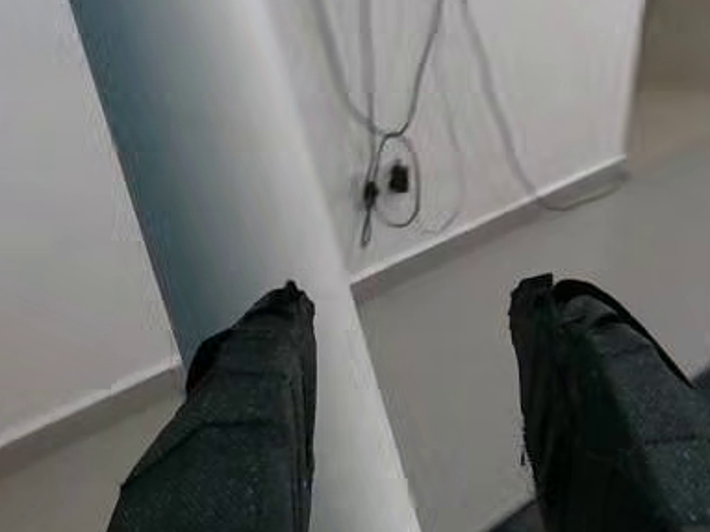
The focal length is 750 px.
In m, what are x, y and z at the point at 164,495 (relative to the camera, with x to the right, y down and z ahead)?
(-0.016, 0.019, 0.063)

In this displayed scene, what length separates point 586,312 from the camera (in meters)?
0.09

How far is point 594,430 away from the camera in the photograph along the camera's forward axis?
2.88 inches

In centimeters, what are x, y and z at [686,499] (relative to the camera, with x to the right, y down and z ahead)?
(2.7, 1.9, 6.2)

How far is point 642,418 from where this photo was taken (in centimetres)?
6.8

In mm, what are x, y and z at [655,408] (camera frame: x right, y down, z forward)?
(28, 13, 70)

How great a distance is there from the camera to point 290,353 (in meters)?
0.08

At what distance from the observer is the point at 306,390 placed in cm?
9.5

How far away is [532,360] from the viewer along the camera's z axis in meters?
0.09

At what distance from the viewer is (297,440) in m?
0.08

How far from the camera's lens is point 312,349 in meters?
0.10

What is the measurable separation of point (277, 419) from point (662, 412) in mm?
36

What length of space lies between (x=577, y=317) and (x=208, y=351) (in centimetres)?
4.5

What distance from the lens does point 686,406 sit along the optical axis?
71 mm
